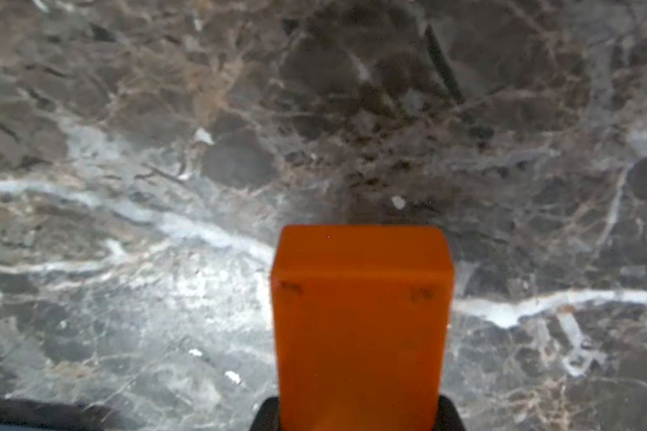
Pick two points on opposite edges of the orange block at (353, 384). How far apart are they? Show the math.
Real size ~ 2.8 cm
Opposite edges: (279, 384), (439, 384)
Size in pixels = 439 - 279 = 160 px
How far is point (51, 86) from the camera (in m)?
0.092
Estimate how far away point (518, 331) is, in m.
0.112
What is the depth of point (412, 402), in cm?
7.6
